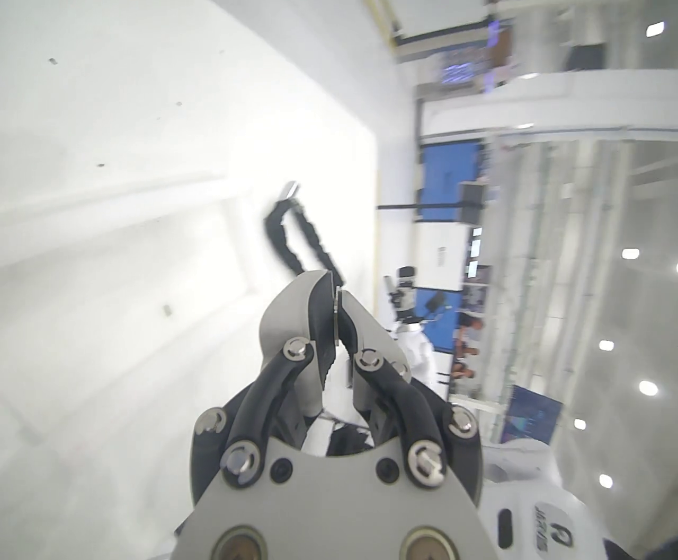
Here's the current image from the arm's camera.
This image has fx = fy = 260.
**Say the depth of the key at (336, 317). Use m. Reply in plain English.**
Looks like 0.12 m.

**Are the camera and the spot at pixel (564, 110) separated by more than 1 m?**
Yes

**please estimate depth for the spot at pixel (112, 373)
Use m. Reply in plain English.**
Roughly 0.20 m from the viewpoint.

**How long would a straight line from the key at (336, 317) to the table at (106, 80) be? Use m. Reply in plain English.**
Somewhere around 0.27 m.

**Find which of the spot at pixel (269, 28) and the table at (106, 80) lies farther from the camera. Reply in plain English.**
The spot at pixel (269, 28) is more distant.

